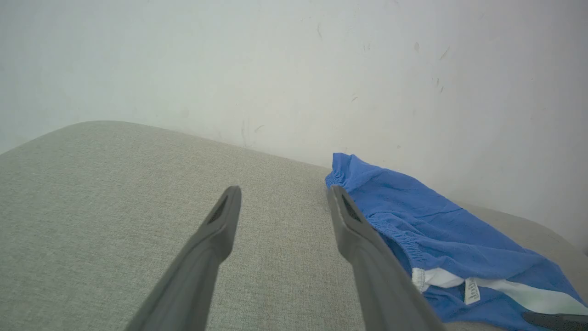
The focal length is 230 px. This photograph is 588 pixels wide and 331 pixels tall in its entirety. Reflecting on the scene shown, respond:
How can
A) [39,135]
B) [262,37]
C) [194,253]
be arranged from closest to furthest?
[194,253] < [262,37] < [39,135]

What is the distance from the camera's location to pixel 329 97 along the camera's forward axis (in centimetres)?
52.0

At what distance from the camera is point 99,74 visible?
0.512 metres

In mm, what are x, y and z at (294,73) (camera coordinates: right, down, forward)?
(6, -190, 498)

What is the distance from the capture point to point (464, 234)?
272 millimetres

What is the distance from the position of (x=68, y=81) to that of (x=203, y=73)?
33.5cm

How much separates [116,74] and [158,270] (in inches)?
20.55

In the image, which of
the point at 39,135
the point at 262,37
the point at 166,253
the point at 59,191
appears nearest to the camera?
the point at 166,253

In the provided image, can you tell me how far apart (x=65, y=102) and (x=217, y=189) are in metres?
0.564

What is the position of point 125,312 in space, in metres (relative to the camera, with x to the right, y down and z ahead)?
(-0.118, 0.108, 0.158)

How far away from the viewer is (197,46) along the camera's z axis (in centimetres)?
47.8

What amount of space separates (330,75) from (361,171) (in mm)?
281

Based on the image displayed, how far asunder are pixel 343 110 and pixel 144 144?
40.5cm

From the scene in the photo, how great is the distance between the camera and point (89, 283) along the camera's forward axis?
16.7 cm

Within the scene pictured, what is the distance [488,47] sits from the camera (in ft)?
1.492

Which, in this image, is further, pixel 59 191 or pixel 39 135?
pixel 39 135

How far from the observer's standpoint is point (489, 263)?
23.9cm

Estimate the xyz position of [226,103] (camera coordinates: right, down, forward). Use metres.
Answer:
(-0.153, -0.135, 0.538)

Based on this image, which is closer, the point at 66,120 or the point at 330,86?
the point at 330,86

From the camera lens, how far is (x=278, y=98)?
52.6 cm

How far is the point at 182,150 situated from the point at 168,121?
0.835 ft

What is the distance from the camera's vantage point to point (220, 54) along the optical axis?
0.485 m

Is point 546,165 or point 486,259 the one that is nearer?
point 486,259
